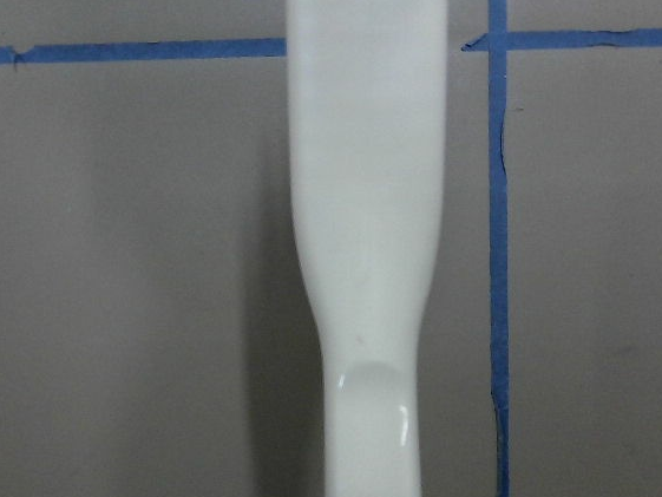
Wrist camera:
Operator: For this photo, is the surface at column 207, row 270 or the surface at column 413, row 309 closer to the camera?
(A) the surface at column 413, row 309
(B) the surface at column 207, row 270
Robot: A
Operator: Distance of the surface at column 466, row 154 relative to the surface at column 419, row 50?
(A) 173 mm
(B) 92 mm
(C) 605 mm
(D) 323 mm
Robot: A
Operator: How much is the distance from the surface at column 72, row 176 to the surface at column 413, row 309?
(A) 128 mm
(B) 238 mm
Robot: B
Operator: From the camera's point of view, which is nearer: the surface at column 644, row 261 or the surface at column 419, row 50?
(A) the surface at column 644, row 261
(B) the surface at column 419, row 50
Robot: B
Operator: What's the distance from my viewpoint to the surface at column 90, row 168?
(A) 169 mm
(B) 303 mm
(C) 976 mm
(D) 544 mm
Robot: B
